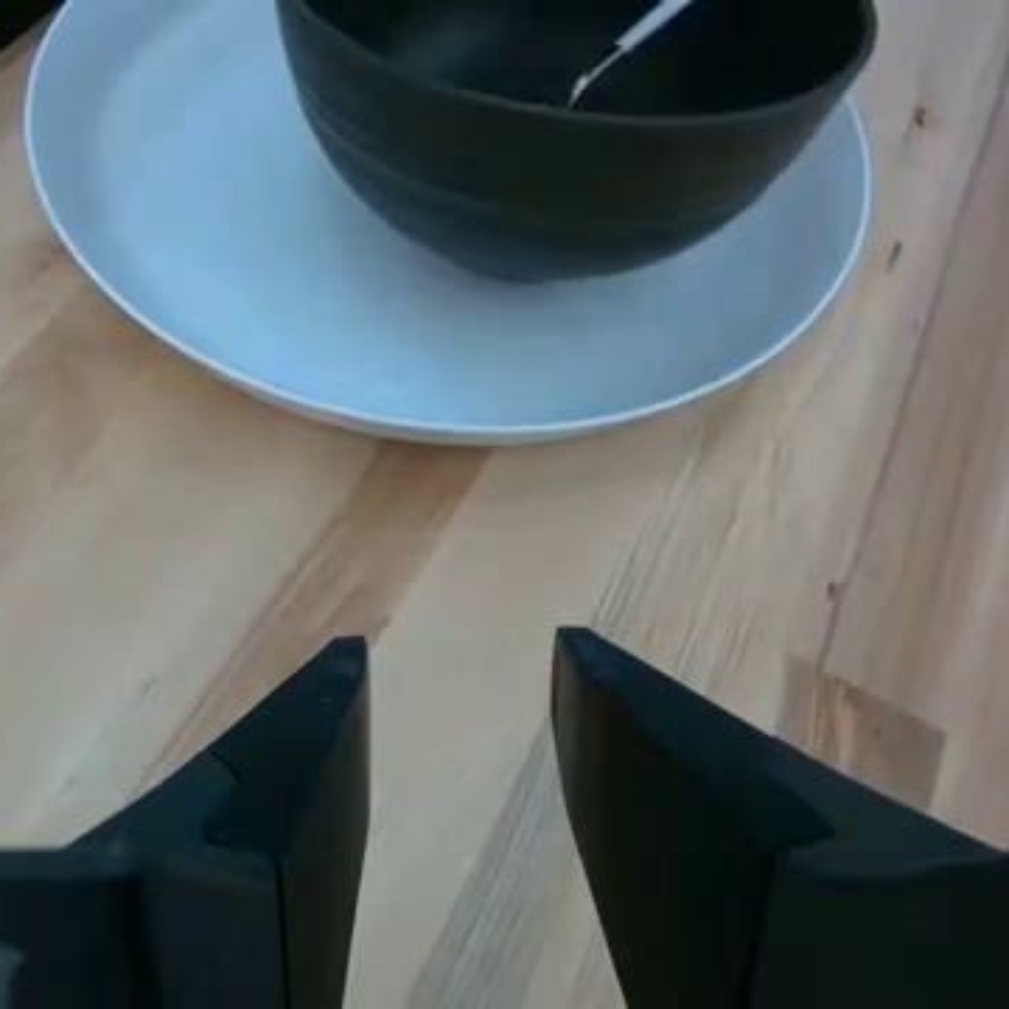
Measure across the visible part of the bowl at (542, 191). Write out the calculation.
Actual size: about 11.0 cm
Edge pixels: (320, 140), (805, 140)
Size in pixels = 805 - 320 = 485 px
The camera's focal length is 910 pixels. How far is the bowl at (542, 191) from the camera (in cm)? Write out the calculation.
Distance from the camera = focal length * actual size / size in pixels = 910 * 11.0 / 485 = 20.6 cm
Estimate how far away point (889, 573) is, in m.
0.23
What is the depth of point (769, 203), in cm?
28.7
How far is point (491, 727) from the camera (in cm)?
20.9
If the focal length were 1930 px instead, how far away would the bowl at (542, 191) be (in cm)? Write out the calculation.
Distance from the camera = focal length * actual size / size in pixels = 1930 * 11.0 / 485 = 43.8 cm
